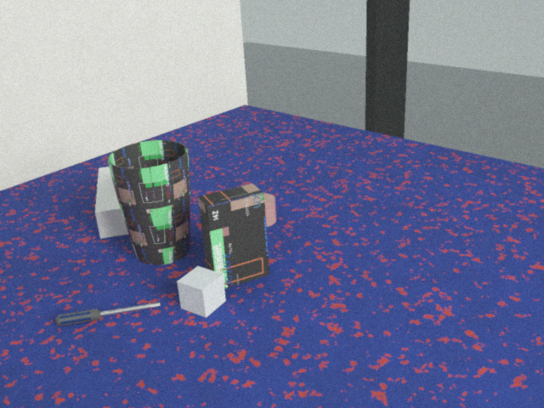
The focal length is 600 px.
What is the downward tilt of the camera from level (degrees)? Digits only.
26
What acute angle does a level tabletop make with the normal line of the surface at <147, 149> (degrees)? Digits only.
2
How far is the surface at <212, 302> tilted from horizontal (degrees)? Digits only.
90
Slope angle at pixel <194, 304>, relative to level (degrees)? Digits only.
90
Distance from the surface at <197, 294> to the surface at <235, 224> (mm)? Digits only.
88
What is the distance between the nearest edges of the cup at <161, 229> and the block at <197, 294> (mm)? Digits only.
76
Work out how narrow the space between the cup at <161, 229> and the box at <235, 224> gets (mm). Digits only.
49
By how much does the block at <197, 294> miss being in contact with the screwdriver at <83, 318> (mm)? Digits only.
22
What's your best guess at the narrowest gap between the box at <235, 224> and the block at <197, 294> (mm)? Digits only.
10
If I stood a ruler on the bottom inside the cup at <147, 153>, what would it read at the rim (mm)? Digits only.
128
